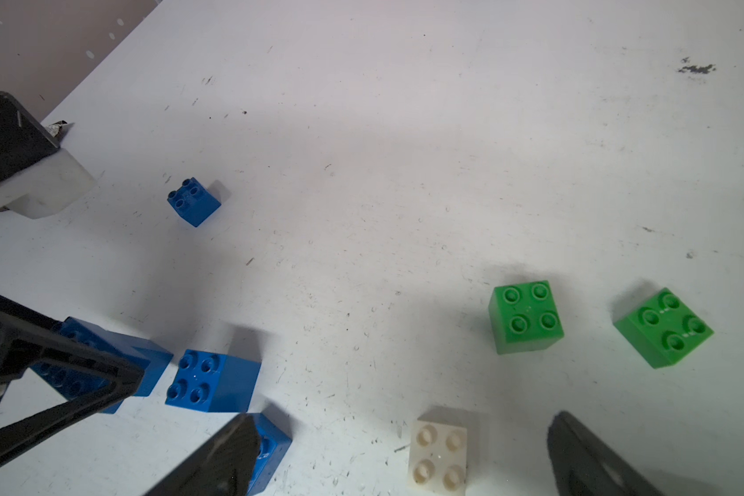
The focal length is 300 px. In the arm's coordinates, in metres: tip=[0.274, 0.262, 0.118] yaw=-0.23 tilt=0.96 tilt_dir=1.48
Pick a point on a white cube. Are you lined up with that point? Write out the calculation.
White cube: at (439, 452)
Going straight down, the gripper lands at: (432, 427)
Offset right in the picture ≈ 0.004 m
Offset up in the picture ≈ -0.011 m
Picture right, in the arm's axes = (cos(yaw), sin(yaw)) = (cos(-0.23), sin(-0.23)) = (0.974, -0.228)
Picture up, in the arm's axes = (-sin(yaw), cos(yaw)) = (0.228, 0.974)
Move = offset right × picture right + offset up × picture up = 0.004 × (0.974, -0.228) + (-0.011) × (0.228, 0.974) = (0.001, -0.012) m
Target = tip + move = (0.274, 0.262) + (0.001, -0.012) = (0.275, 0.250) m
Distance to move = √(0.001² + (-0.012)²) = 0.012 m
Lined up (within 0.02 m)? 0.012 < 0.02, so yes
